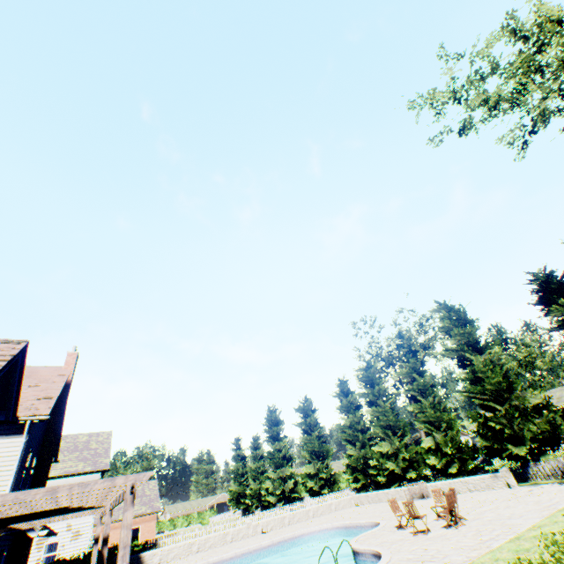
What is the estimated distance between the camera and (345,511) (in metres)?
24.1

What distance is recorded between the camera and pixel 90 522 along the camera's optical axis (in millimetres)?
23906

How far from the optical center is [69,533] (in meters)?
23.0

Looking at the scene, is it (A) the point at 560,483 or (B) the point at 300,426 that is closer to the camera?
(A) the point at 560,483

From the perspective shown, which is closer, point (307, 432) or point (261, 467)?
point (307, 432)

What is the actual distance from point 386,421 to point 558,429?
40.6 feet

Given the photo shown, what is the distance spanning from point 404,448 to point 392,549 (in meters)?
17.4

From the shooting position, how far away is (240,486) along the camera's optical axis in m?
49.4

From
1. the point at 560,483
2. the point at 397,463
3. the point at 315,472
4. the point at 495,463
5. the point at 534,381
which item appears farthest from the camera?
the point at 534,381

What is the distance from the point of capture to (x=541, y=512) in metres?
10.6

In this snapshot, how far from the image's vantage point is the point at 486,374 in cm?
2128

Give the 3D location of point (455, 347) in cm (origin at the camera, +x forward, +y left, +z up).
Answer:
(2391, -1468, -557)

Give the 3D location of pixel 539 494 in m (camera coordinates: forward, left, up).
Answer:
(13.54, -12.38, -10.22)

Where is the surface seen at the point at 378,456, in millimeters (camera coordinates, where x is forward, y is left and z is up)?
(26266, -8988, -16293)

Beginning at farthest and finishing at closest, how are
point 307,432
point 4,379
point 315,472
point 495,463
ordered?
point 495,463, point 307,432, point 315,472, point 4,379

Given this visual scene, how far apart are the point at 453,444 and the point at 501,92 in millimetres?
24063

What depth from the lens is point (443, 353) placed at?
2394 cm

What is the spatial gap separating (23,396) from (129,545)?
1350cm

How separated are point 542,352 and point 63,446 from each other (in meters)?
83.8

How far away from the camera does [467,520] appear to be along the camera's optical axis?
469 inches

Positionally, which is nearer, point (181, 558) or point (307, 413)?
point (181, 558)

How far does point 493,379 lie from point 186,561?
24.1 metres

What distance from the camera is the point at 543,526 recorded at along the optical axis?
30.3ft
